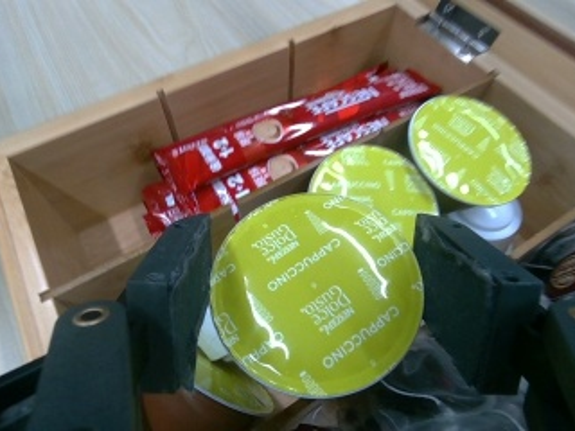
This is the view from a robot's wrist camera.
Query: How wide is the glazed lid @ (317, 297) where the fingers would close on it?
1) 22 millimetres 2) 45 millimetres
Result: 2)
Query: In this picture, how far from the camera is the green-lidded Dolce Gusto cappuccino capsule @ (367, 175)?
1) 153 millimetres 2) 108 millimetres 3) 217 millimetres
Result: 1)
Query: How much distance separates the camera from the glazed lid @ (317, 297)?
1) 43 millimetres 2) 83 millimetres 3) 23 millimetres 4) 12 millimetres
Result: 2)
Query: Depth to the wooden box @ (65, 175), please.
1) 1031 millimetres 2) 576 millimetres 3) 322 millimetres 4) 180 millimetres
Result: 4)
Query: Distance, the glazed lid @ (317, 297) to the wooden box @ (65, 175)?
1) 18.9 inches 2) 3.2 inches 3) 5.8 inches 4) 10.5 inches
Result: 3)
